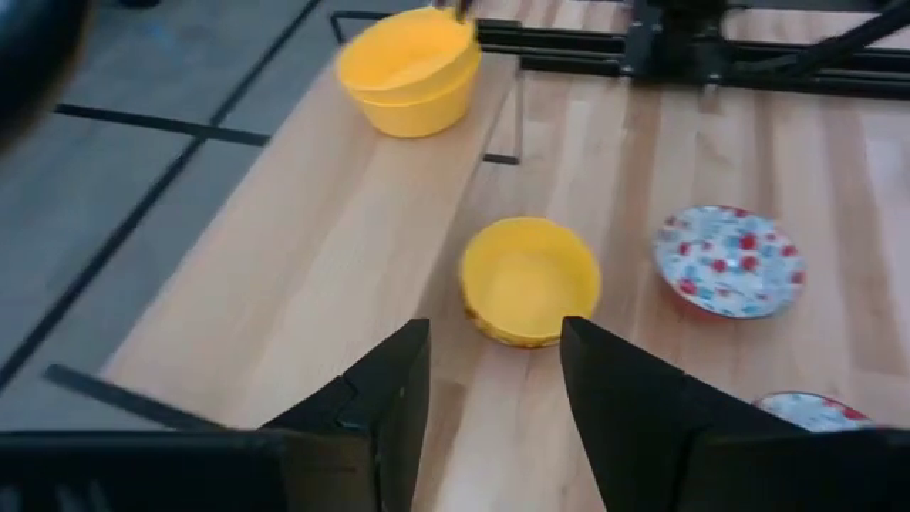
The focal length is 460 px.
Compared with the spot now at the image centre, does the floral mini bowl @ (731, 265) slip out of the picture earlier or later when the camera turns left?

earlier

Stitching this image onto the right end of a panorama, would the floral mini bowl @ (731, 265) sit nearer the stitch line than the far edge?

no

